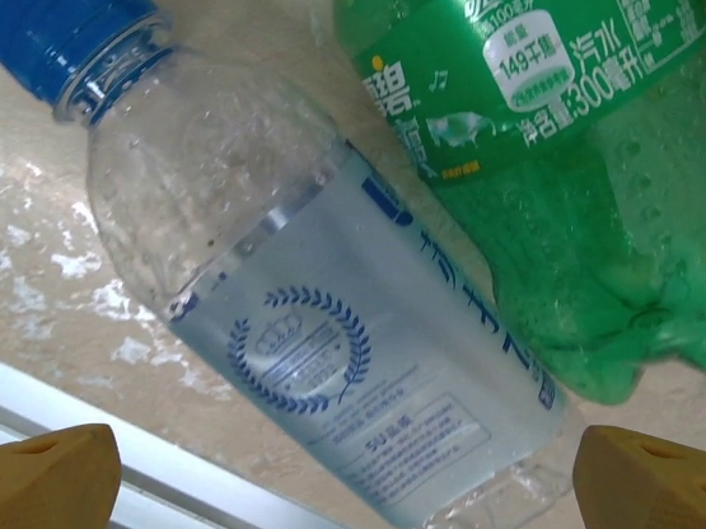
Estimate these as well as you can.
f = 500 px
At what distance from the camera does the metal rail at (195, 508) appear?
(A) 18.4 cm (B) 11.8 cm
A
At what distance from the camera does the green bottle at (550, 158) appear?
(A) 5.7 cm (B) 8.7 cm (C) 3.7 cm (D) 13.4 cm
B
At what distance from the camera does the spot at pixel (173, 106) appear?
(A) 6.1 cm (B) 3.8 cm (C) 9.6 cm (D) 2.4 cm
C
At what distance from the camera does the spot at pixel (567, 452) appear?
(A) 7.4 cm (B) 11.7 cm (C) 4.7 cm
B
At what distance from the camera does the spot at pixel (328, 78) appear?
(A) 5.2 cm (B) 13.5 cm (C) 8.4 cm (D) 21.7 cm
B
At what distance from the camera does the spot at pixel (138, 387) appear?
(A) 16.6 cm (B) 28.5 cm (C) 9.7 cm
A
